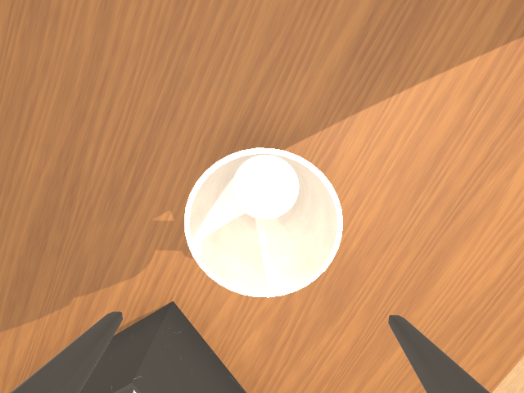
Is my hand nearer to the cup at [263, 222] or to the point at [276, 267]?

The point at [276, 267].

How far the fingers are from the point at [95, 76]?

22.6 cm.

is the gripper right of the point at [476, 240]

No.

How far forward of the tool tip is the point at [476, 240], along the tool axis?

16.1 cm.

